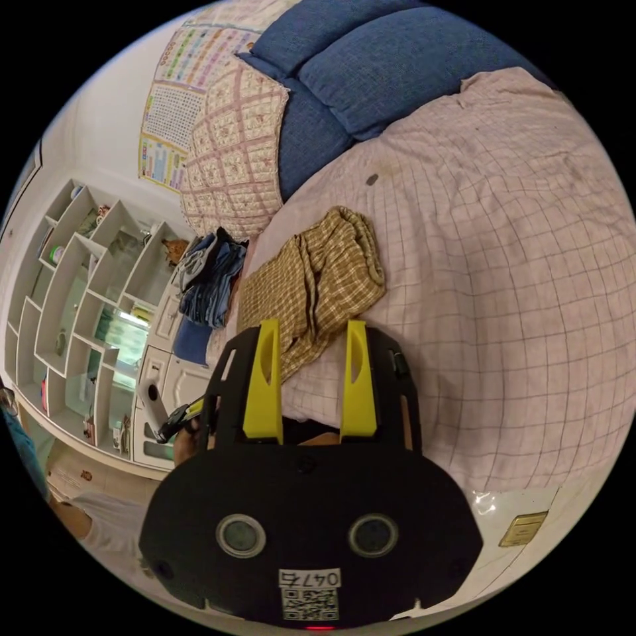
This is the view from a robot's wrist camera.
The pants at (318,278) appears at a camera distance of 21.6 centimeters.
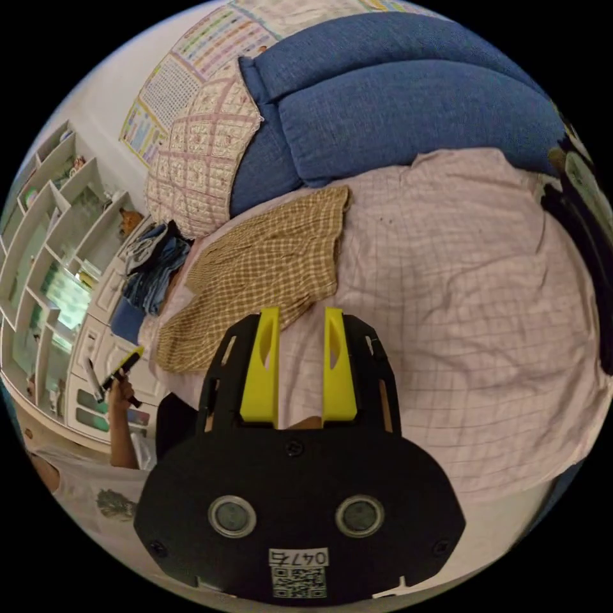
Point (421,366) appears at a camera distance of 15.8 centimeters.
